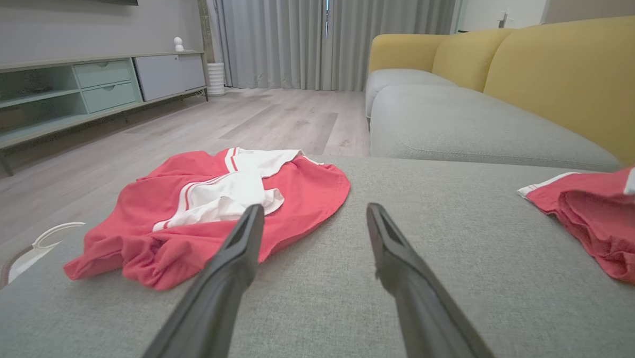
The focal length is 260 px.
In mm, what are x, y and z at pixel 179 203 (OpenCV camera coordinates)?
(-149, 26, 276)

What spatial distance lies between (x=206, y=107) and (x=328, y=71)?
1749 millimetres

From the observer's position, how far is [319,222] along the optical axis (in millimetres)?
259

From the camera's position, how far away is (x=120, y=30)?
82.17 inches

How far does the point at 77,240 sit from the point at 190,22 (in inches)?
134.19

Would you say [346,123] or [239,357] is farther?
[346,123]

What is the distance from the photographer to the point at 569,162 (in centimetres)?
58.2

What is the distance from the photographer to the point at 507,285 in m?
0.205

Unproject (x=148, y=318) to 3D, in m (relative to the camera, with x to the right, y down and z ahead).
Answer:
(-0.128, 0.105, 0.185)

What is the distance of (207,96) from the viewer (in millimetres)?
2855

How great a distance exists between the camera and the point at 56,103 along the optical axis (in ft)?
5.024

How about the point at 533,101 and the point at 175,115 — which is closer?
the point at 533,101

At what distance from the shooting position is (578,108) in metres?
0.800

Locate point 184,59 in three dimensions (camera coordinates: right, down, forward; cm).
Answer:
(-122.1, -109.2, 238.8)

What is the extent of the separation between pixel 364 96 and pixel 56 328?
3358 mm

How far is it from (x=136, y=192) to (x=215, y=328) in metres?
0.291

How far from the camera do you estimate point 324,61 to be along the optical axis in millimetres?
3510

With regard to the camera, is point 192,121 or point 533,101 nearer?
point 533,101

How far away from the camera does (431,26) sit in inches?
125.51

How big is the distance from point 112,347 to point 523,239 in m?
0.358

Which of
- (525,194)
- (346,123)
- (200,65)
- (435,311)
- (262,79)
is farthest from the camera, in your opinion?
(262,79)

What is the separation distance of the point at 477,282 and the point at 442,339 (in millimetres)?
191

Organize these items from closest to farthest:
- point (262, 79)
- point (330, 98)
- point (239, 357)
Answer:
1. point (239, 357)
2. point (330, 98)
3. point (262, 79)
